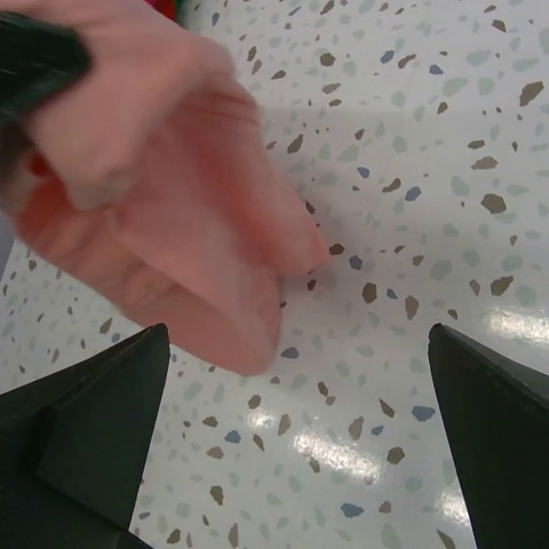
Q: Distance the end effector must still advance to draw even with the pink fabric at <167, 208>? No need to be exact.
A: 0.09 m
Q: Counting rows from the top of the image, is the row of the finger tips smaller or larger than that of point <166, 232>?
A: larger
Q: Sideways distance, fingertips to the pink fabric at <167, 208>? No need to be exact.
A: left 0.07 m
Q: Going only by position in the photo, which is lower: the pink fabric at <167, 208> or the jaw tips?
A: the jaw tips
